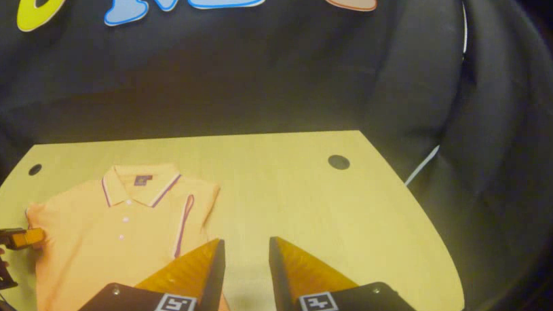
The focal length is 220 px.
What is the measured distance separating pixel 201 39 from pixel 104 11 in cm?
27.3

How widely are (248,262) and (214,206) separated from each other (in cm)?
14.3

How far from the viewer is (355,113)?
0.62m

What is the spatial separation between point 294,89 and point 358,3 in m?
0.32

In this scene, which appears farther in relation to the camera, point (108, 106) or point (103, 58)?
point (108, 106)

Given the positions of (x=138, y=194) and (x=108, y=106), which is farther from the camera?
(x=108, y=106)

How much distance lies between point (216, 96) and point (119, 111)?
0.27 meters

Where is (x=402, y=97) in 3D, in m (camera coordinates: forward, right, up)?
(0.541, 0.374, 0.183)

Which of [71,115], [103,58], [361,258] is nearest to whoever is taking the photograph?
[361,258]

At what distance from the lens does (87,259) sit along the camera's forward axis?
0.22m

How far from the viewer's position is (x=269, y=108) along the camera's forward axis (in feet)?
1.84

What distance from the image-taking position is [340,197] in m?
0.43

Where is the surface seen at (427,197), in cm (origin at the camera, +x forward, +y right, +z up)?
(60.1, 52.1, -16.5)

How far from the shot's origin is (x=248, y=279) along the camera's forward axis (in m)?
0.27

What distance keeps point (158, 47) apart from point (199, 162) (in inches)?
12.78

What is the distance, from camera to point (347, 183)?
0.47 metres

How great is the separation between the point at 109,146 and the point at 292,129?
547 mm

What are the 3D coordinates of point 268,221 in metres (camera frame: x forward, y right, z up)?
(0.373, -0.012, -0.133)

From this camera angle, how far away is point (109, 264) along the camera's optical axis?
0.23m

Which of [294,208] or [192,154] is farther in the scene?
[192,154]

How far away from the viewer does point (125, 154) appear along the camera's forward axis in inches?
19.08

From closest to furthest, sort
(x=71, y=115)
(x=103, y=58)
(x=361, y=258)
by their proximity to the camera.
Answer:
(x=361, y=258) → (x=103, y=58) → (x=71, y=115)

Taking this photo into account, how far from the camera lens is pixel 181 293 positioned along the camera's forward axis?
7.4 centimetres
